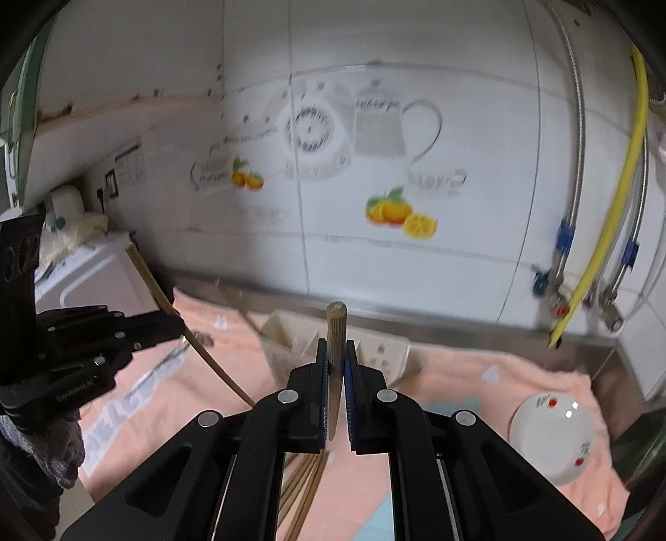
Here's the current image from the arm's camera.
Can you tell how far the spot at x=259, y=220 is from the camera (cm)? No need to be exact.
around 41 centimeters
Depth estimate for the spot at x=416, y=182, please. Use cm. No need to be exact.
around 30 centimeters
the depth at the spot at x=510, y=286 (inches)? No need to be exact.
around 13 inches
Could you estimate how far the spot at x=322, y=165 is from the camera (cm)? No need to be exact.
around 33 centimeters
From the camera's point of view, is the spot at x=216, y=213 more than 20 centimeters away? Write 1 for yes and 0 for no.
1
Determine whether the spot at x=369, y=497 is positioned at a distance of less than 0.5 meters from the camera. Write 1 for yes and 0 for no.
1
